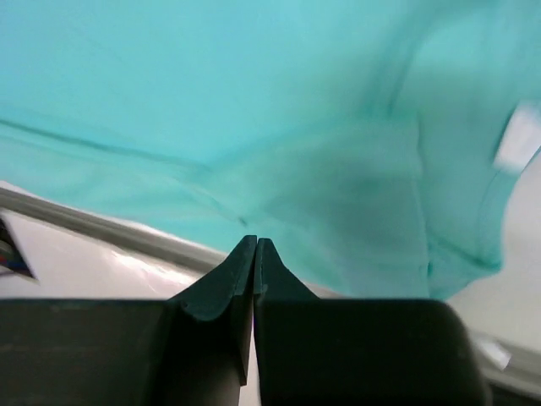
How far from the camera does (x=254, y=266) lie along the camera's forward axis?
0.117 m

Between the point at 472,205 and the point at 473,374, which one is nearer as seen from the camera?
the point at 473,374

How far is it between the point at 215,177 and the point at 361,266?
5.25 inches

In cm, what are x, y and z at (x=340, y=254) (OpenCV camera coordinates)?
(5.4, 3.6, 25.8)

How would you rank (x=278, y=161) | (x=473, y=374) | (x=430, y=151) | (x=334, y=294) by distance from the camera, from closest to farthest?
(x=473, y=374)
(x=430, y=151)
(x=278, y=161)
(x=334, y=294)

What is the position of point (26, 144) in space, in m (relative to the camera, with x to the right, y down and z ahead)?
(-0.236, -0.062, 0.316)

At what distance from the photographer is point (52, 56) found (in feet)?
0.816

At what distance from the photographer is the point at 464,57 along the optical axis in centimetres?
16.4

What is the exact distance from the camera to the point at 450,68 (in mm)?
168

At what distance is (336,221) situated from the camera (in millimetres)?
243

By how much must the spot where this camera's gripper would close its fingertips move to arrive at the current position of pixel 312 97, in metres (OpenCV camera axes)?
(0.031, -0.083, 0.050)

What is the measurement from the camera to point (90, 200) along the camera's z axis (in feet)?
1.080

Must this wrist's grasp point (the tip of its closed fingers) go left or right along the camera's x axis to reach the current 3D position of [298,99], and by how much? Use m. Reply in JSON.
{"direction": "right", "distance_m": 0.024}

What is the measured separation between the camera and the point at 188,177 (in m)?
0.269

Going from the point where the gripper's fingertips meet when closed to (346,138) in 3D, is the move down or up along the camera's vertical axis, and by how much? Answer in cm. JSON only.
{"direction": "up", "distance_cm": 6.0}

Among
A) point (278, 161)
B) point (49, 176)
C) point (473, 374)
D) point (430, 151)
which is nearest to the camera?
point (473, 374)

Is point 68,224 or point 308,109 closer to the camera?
point 308,109

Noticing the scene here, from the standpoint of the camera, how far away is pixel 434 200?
8.19 inches

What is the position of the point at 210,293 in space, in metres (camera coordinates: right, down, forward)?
(-0.015, 0.022, 0.085)

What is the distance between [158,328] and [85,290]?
0.465 metres

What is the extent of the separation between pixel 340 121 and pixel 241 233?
129mm

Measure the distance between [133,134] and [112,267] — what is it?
183 mm

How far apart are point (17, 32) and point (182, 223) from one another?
192 millimetres

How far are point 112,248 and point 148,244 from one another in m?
0.053

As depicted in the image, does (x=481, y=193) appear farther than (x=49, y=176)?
No

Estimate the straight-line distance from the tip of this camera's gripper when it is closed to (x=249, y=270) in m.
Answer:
0.041

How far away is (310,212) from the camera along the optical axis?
246 mm
